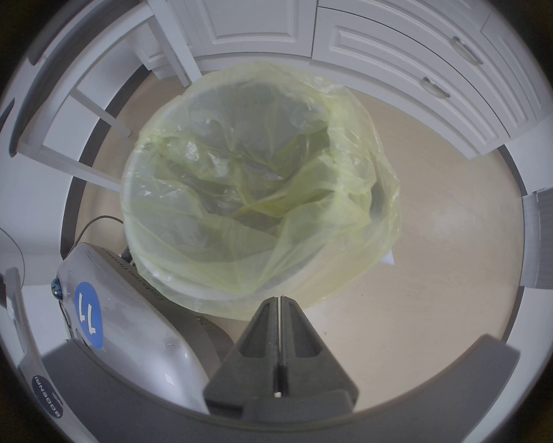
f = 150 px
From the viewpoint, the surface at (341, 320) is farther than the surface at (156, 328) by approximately 7.8 inches.
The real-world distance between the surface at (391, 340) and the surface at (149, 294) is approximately 23.0 inches.
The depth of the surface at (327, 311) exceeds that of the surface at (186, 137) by 6.4 inches.
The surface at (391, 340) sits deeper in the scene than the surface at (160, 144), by 6.3 inches.
